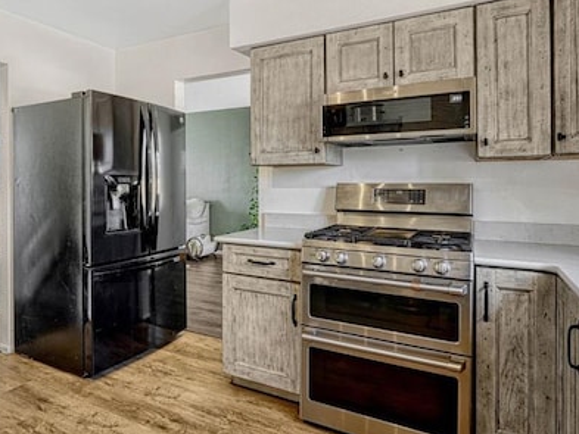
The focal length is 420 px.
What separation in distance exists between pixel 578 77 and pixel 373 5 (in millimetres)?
1070

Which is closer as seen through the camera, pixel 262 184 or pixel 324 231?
pixel 324 231

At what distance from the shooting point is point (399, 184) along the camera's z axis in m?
2.66

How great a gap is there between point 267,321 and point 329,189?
3.20 feet

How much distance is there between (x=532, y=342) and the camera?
1.94 metres

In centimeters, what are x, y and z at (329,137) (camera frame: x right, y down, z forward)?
(22, -47, 247)

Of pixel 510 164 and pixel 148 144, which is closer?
pixel 510 164

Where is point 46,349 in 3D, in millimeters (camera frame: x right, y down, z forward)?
(-1700, 916, 2901)

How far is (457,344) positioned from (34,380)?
2.53 metres

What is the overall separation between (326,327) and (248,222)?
17.2ft

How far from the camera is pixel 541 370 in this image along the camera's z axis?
194 centimetres

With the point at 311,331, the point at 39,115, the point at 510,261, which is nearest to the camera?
the point at 510,261

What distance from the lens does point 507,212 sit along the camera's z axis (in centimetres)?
250

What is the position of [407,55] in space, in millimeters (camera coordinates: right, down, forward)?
(646, -907, 2359)

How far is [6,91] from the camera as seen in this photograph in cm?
296

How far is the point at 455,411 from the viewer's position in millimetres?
2018

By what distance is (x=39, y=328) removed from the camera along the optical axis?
292cm

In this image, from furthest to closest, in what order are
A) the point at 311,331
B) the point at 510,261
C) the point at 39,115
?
the point at 39,115, the point at 311,331, the point at 510,261

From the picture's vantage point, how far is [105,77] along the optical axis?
374 cm

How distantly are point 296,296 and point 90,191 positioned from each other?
1456mm

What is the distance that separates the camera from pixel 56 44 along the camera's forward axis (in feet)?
10.7

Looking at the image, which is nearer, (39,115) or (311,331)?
(311,331)

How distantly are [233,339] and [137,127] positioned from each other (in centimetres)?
159
